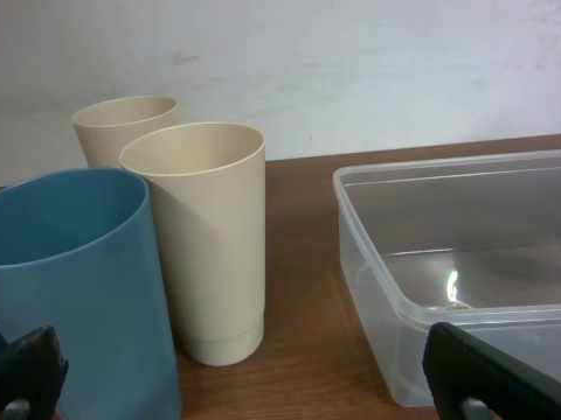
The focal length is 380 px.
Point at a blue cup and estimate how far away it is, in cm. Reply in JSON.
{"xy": [37, 270], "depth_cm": 15.7}
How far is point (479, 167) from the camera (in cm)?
34.7
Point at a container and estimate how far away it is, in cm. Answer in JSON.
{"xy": [198, 161], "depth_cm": 29.1}
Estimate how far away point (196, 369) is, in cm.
29.2
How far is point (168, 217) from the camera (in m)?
0.224
